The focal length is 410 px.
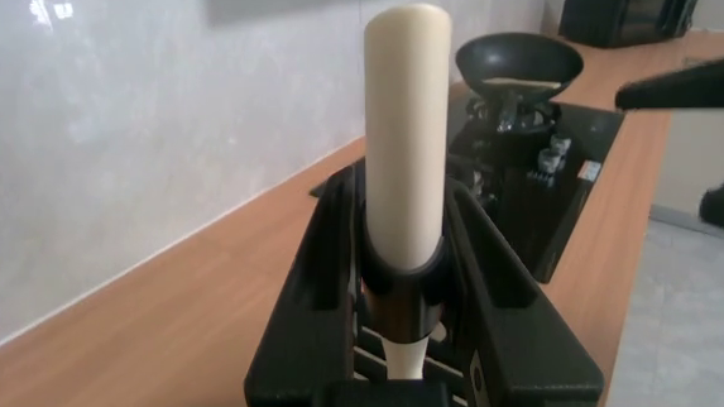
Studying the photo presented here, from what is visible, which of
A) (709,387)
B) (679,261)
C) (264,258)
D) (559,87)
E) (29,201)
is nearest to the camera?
(29,201)

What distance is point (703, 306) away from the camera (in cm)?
137.8

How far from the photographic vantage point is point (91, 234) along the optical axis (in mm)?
554

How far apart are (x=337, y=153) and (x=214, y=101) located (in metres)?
0.293

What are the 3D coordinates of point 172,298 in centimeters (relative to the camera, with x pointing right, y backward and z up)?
(-25.4, -55.1, -12.8)

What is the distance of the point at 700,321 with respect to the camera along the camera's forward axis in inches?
52.28

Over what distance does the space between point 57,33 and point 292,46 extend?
0.322 metres

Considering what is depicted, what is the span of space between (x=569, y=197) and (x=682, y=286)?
1202 mm

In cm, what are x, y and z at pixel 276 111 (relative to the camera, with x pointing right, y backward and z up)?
(-14.5, -70.1, 15.6)

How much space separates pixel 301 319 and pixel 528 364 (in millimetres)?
41

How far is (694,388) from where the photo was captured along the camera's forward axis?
1.153 meters

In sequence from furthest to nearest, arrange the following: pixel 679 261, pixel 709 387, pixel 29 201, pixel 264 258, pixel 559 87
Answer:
pixel 679 261 > pixel 709 387 > pixel 559 87 > pixel 264 258 > pixel 29 201

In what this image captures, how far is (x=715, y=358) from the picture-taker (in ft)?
4.008

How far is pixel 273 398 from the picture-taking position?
65 millimetres

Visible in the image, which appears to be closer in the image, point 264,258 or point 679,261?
point 264,258

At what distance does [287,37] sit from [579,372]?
685 millimetres

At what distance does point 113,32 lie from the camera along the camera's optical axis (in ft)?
1.609

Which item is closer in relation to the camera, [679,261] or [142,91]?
[142,91]

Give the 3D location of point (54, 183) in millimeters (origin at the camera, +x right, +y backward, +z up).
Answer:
(-377, -503, 24)

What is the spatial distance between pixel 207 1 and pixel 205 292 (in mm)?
392

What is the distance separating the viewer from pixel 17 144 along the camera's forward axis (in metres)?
0.462

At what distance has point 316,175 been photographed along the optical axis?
2.582 ft

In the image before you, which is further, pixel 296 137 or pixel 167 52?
pixel 296 137
